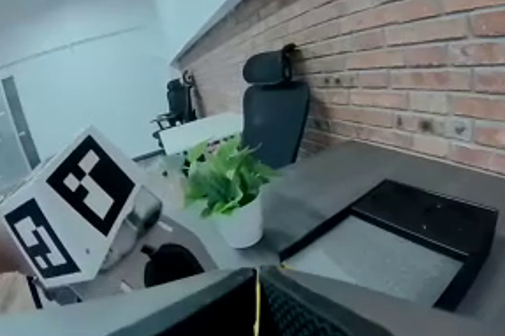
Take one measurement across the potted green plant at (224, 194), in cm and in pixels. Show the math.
Real size ≈ 13.9 cm
Edges: (203, 216), (259, 160)
Size in pixels = √((259 - 203)² + (216 - 160)²) = 79 px
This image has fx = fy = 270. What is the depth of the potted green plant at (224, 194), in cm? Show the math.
Depth = focal length × real size / size in pixels = 270 × 13.9 / 79 = 47.5 cm
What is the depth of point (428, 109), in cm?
58.7
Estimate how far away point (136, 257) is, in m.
0.181
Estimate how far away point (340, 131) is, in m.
0.919
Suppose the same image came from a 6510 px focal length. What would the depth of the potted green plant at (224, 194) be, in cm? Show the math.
Depth = focal length × real size / size in pixels = 6510 × 13.9 / 79 = 1145.4 cm
